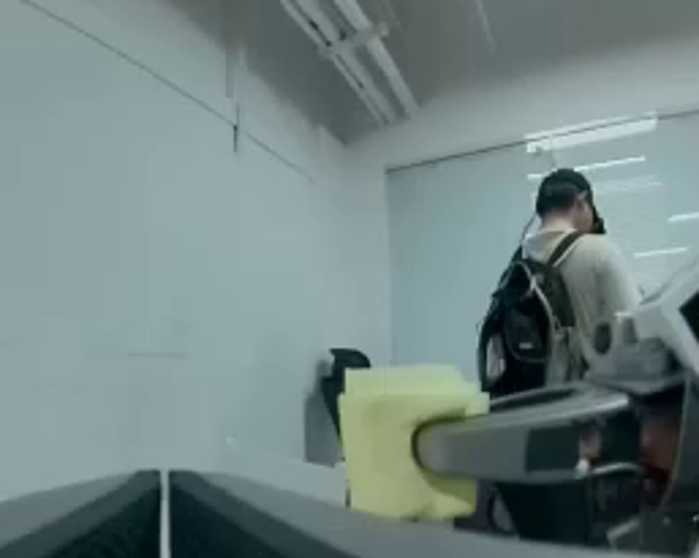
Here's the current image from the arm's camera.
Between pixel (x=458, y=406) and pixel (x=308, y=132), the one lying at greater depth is pixel (x=308, y=132).
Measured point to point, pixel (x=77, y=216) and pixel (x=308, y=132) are 188.2cm apart.
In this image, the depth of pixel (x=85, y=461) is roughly 96.2cm.
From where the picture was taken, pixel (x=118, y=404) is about 109.8cm away.
